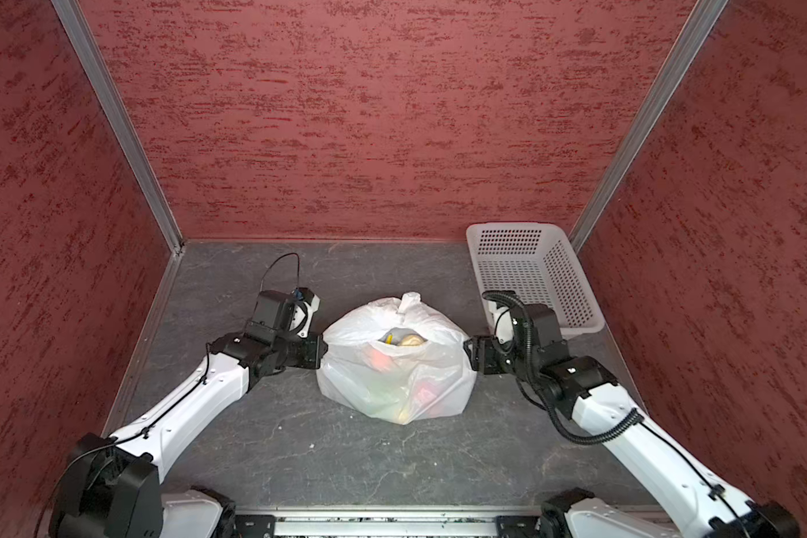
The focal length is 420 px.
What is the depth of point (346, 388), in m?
0.840
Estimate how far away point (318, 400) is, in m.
0.926
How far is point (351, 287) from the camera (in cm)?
113.7
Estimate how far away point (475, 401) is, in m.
0.928
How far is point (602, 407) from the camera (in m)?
0.525
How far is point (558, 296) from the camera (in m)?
1.093
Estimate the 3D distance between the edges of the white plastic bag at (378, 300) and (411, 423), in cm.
26.5
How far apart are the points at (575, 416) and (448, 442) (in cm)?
35.6
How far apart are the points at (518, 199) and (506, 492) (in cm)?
74.5
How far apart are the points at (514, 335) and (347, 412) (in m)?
0.415
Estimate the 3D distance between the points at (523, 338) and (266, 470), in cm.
55.6
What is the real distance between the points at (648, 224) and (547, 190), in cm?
26.2
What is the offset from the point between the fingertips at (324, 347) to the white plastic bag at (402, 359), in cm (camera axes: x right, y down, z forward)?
16.9, 4.0, 7.5
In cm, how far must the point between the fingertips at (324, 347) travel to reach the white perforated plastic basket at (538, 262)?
69.4
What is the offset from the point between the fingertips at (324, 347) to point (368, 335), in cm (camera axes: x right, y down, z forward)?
9.0, -2.4, 1.0
